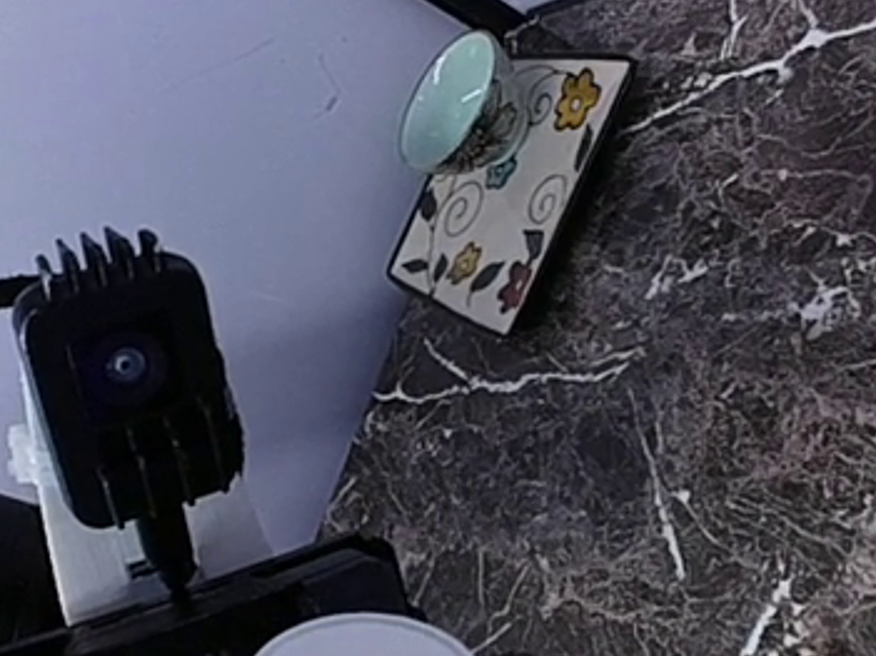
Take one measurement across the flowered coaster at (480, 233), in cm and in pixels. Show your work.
Physical span: about 20.6 cm
Edge pixels: (445, 305), (568, 57)
Span in pixels = sqrt((568 - 445)^2 + (305 - 57)^2) = 277 px
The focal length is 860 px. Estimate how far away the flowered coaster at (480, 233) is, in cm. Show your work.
Distance from the camera = focal length * physical span / span in pixels = 860 * 20.6 / 277 = 64.0 cm
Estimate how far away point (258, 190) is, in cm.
71.7
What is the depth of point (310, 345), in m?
0.732
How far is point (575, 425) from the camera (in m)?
0.479
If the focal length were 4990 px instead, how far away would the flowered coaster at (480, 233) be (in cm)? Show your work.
Distance from the camera = focal length * physical span / span in pixels = 4990 * 20.6 / 277 = 371.1 cm
